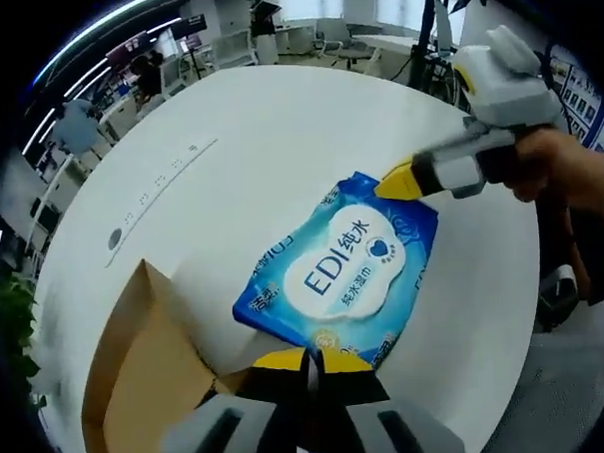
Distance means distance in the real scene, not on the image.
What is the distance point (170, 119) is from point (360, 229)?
0.614 meters

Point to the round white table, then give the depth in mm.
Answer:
[285, 121], 337 mm

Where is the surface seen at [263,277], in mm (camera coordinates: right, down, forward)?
(-30, 39, 155)

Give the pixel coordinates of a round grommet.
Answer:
(116, 237)

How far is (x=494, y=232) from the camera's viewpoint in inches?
7.40

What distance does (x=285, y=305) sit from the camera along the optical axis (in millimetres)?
144

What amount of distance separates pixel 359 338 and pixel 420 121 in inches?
15.41

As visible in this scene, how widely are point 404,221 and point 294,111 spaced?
11.86 inches

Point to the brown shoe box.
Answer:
[145,380]

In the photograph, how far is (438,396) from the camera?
4.38 inches

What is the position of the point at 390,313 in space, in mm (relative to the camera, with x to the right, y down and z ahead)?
(65, 63, 134)

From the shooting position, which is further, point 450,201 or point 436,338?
point 450,201

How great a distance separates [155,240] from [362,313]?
0.881 feet

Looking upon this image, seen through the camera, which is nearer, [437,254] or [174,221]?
[437,254]

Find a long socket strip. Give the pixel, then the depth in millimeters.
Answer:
(161, 177), 309 millimeters

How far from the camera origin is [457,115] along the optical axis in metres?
0.348

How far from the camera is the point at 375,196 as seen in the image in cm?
18.6

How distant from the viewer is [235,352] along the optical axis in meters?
0.158

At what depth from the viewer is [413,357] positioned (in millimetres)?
138

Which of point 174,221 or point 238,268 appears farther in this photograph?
point 174,221

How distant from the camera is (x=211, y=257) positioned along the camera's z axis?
212 mm
